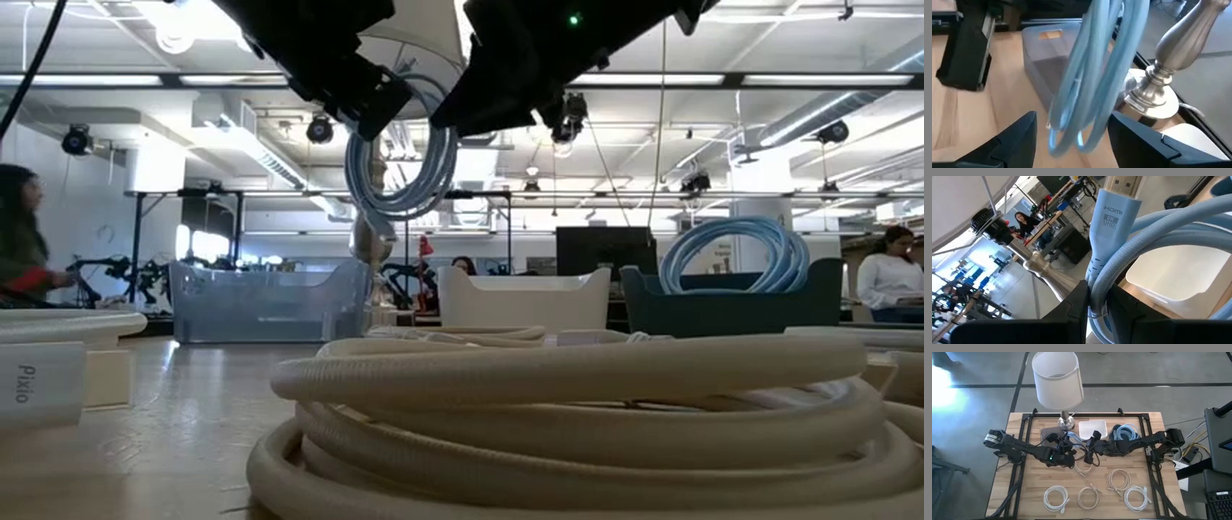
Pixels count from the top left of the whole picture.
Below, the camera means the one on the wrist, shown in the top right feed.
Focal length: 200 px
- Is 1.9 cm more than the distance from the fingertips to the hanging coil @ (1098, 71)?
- No
